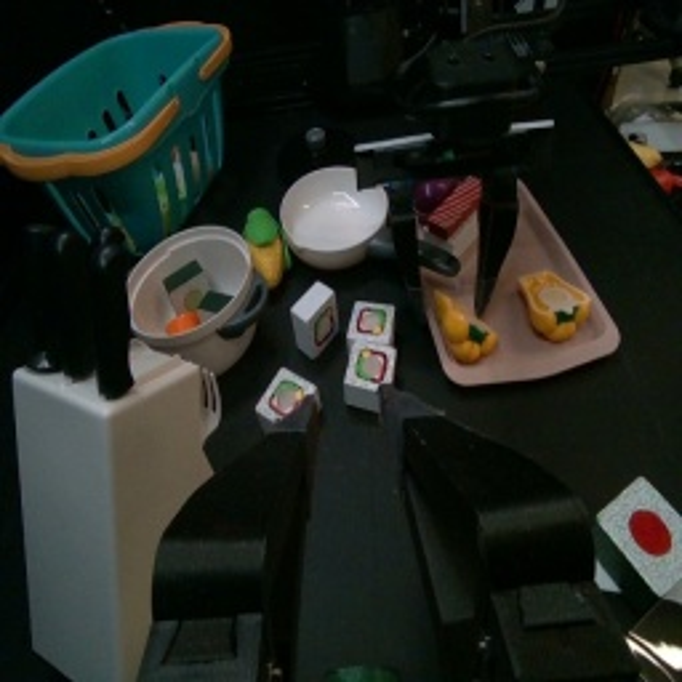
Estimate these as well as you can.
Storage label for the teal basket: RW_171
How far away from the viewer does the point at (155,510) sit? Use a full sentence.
The distance from the camera to the point at (155,510) comes out to 0.199 m.
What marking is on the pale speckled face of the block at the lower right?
It has a solid red oval on it.
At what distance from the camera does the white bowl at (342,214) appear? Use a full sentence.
The distance between the lens and the white bowl at (342,214) is 0.405 m.
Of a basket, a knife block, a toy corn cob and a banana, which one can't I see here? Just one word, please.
Banana
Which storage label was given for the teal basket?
The teal basket's storage label is RW_171.
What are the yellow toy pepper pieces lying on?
On the pink tray
